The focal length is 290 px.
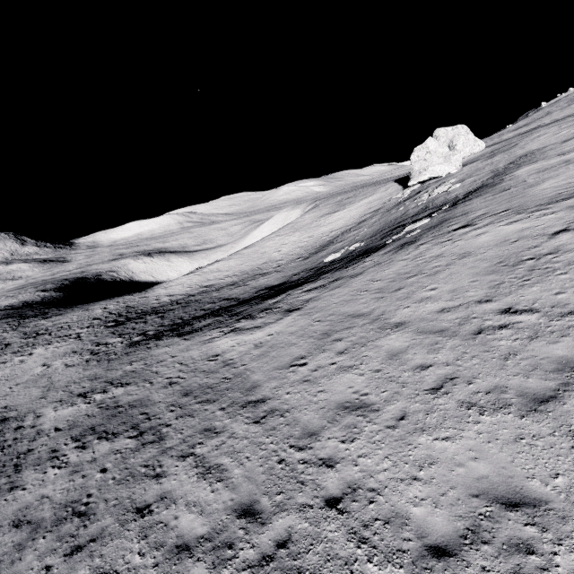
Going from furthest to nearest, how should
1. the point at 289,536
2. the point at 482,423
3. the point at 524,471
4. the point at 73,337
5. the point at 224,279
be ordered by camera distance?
1. the point at 224,279
2. the point at 73,337
3. the point at 482,423
4. the point at 289,536
5. the point at 524,471

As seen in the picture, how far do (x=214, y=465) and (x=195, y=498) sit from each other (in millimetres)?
1016

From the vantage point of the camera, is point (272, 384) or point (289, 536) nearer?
point (289, 536)

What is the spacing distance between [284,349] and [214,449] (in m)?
5.61

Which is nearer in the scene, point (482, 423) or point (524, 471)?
point (524, 471)

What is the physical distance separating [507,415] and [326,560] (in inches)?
203

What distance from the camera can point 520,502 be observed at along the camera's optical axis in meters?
5.32

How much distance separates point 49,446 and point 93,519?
7318 mm

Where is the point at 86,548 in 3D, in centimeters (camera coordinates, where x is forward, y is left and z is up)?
(792, 553, -721)

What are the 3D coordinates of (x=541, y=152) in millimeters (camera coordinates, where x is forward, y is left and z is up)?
(28500, -25249, 13315)

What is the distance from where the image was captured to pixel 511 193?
20.1 m

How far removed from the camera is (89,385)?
19719 mm

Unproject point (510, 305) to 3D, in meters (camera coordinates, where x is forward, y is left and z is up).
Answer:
(10.03, -7.82, -0.64)

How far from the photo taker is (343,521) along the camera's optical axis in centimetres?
621

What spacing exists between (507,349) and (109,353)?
93.9ft

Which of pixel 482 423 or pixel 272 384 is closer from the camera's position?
pixel 482 423

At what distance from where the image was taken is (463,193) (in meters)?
27.6

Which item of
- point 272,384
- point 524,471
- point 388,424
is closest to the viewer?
point 524,471

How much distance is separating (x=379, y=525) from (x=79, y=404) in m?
18.4

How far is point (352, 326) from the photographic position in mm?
13414

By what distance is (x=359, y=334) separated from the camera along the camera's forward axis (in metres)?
12.5

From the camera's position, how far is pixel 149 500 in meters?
8.70

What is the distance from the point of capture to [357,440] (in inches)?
310
